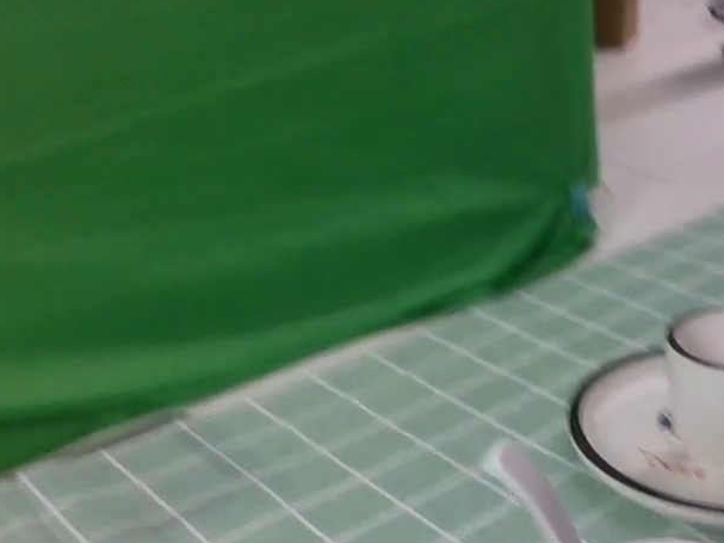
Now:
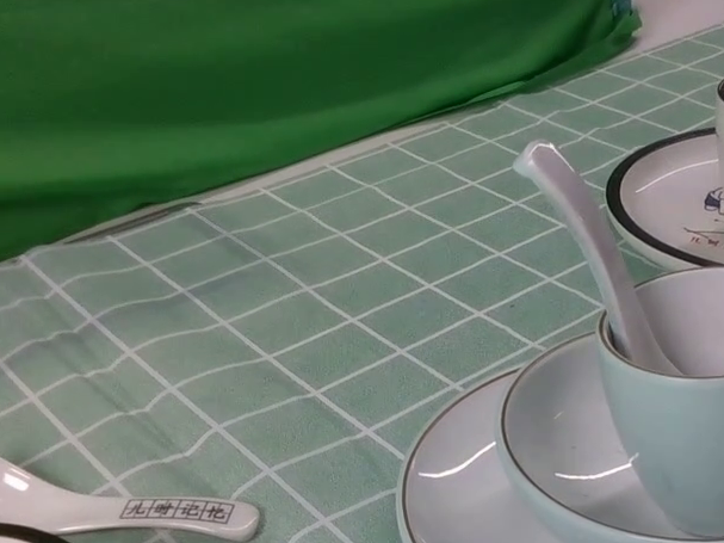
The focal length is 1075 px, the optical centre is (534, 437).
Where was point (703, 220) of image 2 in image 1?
[656, 439]
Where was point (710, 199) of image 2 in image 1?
[663, 419]
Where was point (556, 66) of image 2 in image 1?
[522, 270]
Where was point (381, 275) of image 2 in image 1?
[359, 494]
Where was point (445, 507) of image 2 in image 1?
out of view
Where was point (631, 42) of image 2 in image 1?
[591, 245]
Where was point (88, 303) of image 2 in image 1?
[84, 527]
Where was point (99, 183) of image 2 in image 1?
[95, 400]
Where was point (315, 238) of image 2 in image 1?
[296, 452]
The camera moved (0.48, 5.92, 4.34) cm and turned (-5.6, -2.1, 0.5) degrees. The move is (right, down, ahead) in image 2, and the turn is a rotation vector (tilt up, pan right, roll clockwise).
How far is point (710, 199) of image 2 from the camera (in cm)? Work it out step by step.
Match in image 1: (663, 419)
Lens distortion: small
Without the rotation = (663, 419) rotated by (5.6, 2.1, -0.5) degrees = (704, 312)
Parallax in y = 312 - 199 = 113 px
Pixels from centre = 312 - 437 = -125 px
Depth = (focal length * move down - pixels from centre * move ahead) / parallax = (1075 * 5.92 - (-125) * 4.34) / 113 = (6364 - (-542.5)) / 113 = 6906.5 / 113 = 61.1 cm
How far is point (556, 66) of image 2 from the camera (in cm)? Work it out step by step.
Match in image 1: (522, 270)
Lens distortion: small
Without the rotation = (522, 270) rotated by (5.6, 2.1, -0.5) degrees = (560, 160)
Parallax in y = 160 - 66 = 94 px
Pixels from centre = 160 - 437 = -277 px
Depth = (focal length * move down - pixels from centre * move ahead) / parallax = (1075 * 5.92 - (-277) * 4.34) / 94 = (6364 - (-1202.18)) / 94 = 7566.18 / 94 = 80.5 cm
